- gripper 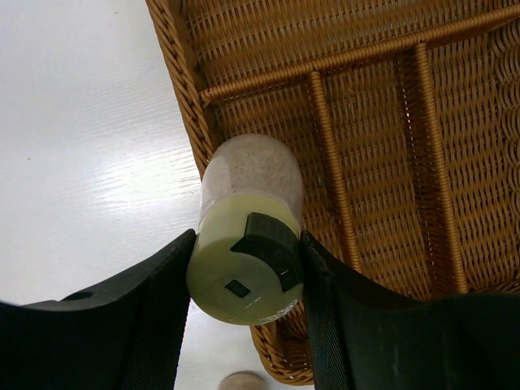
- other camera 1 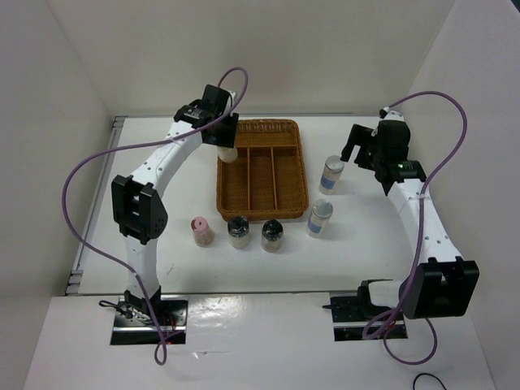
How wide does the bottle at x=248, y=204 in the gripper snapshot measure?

43mm

